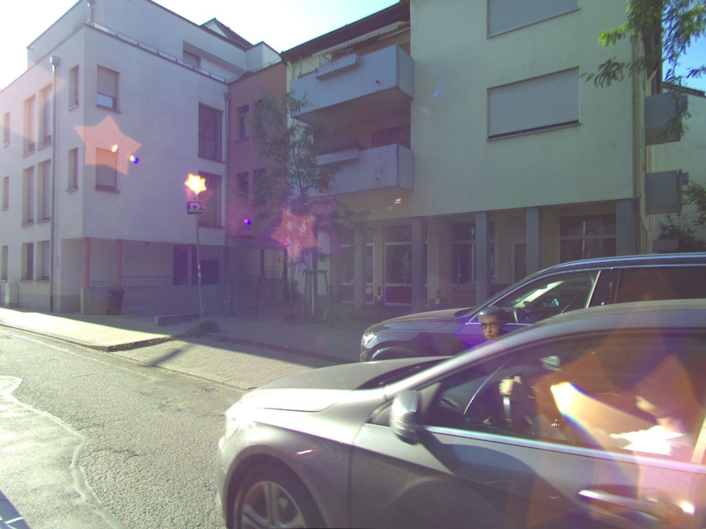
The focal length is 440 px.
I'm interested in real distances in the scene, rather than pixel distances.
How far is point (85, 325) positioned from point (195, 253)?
28.2 ft

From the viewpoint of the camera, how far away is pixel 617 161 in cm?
1048

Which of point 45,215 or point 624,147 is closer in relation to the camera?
point 624,147

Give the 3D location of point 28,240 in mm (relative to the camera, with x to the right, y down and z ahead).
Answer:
(-13608, -965, 17688)

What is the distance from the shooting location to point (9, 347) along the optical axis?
8.99m

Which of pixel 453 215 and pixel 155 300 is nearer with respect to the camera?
pixel 453 215

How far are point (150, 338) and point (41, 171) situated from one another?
12.2m

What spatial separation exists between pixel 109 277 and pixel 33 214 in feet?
15.6

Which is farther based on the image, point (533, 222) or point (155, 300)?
point (155, 300)

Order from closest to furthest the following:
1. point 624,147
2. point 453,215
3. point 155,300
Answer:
point 624,147
point 453,215
point 155,300

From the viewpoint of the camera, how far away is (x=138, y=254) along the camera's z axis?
59.7ft

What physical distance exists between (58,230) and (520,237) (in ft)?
53.3

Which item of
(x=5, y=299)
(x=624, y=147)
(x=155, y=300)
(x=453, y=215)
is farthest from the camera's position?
(x=5, y=299)

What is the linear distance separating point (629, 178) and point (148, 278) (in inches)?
682

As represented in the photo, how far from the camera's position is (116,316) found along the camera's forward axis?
596 inches

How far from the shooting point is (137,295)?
54.1ft

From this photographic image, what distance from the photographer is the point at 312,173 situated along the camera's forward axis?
11.5m

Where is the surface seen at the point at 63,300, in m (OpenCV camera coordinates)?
(-10.79, 1.32, 15.81)

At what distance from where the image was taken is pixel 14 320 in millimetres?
14713

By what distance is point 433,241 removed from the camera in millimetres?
14335

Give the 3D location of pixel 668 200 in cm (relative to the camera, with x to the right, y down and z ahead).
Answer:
(1111, -219, 1623)

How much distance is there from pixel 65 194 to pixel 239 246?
730 centimetres

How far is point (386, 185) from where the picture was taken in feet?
41.4
